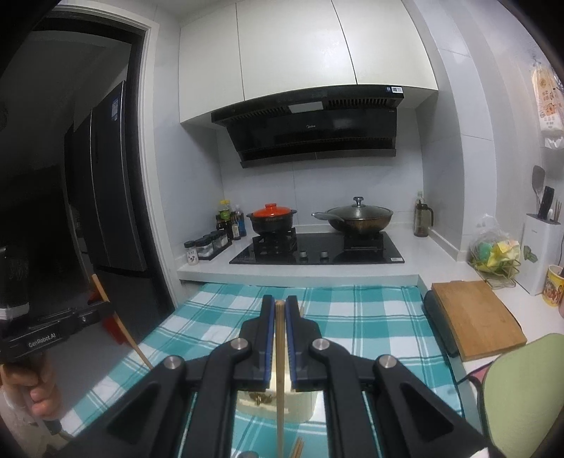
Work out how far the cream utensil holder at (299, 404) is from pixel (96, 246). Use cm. They're about 153.3 cm apart.
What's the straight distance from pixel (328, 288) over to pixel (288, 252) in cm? Somewhere around 30.0 cm.
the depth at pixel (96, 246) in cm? 109.4 cm.
